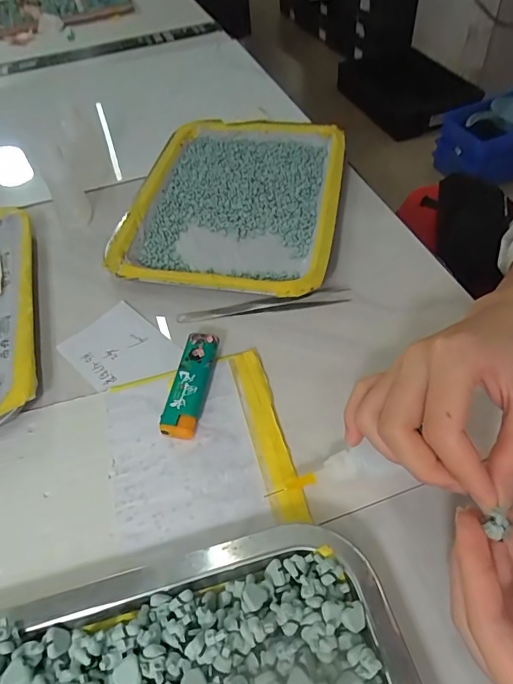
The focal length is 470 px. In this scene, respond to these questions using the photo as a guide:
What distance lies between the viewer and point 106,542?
26.5 centimetres

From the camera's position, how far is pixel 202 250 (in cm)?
42.4

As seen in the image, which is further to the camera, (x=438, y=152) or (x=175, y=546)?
(x=438, y=152)

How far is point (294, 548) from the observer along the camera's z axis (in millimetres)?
241

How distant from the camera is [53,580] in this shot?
10.03 inches

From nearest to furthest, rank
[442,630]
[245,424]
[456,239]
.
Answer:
[442,630], [245,424], [456,239]

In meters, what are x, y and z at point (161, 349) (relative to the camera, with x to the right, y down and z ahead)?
(-0.072, 0.005, 0.354)

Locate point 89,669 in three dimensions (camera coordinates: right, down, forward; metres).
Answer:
(-0.076, 0.149, 0.213)

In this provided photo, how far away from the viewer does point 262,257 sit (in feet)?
1.351

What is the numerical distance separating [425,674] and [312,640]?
6.7 centimetres

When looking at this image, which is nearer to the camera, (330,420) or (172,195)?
(330,420)

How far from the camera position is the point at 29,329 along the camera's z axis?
1.166 ft

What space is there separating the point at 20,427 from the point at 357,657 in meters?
0.248

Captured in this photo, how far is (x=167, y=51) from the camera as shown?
835mm

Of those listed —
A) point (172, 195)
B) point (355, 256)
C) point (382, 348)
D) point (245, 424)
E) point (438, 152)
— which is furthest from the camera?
point (438, 152)

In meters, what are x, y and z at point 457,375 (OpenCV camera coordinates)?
(0.091, 0.015, 0.211)

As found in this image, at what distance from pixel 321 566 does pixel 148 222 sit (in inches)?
12.94

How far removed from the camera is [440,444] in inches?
8.26

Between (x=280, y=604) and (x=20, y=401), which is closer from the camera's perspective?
(x=280, y=604)

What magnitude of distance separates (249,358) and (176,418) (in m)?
0.071

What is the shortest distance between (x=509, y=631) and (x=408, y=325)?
0.211 meters

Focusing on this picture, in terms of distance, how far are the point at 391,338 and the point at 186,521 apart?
0.630 feet

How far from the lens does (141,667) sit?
0.677 ft
